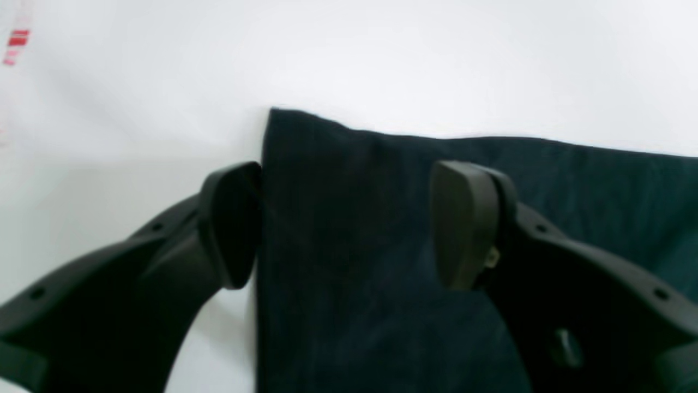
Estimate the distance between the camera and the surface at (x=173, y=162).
12 cm.
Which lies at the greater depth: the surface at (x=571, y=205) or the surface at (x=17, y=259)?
The surface at (x=571, y=205).
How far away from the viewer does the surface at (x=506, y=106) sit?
16 cm.
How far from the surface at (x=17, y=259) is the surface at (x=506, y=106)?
22 cm.
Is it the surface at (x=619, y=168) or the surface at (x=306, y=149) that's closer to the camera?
The surface at (x=306, y=149).
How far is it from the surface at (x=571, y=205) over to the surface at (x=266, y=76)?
17 cm.
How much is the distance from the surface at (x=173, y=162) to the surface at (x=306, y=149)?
5 cm.
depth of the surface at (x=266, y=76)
13 cm.
